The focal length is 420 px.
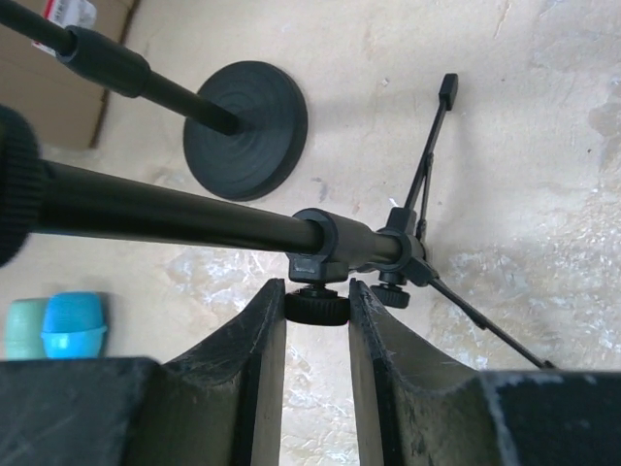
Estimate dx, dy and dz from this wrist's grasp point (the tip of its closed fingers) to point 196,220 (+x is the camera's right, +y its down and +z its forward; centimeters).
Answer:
(-2.6, -3.1, -5.8)

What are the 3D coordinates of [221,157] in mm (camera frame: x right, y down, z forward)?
(-68, -58, 327)

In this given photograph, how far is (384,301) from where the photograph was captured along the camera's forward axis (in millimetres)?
216

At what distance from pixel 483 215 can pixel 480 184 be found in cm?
1.9

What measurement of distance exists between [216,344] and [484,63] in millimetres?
252

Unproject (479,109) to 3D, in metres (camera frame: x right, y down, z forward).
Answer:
(0.106, -0.077, 0.261)

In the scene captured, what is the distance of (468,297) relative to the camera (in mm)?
254

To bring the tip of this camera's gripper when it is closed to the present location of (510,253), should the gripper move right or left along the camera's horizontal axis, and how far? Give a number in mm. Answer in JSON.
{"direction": "right", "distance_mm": 117}

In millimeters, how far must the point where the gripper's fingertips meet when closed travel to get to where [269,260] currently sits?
175

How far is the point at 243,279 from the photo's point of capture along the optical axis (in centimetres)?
32.9

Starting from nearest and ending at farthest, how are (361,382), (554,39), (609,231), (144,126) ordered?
(361,382)
(609,231)
(554,39)
(144,126)

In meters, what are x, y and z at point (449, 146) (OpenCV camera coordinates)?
(0.089, -0.055, 0.267)

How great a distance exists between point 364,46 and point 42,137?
282 millimetres

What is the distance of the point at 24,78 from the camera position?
0.340 meters

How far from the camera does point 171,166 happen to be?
1.222 feet

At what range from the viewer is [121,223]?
0.249ft

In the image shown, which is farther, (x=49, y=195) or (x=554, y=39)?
(x=554, y=39)

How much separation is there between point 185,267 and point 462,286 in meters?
0.221

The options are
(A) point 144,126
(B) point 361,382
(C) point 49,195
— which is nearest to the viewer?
(C) point 49,195

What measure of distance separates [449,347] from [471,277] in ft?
0.148

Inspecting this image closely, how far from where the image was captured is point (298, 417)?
0.977 ft

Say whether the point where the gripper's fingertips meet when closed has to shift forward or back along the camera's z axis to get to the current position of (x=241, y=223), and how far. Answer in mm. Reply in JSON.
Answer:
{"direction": "back", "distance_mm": 46}

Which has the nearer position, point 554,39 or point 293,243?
point 293,243

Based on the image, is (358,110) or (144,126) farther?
(144,126)

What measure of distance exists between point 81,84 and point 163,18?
0.096m

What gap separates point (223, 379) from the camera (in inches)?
2.57

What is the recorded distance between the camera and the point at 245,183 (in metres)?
0.319
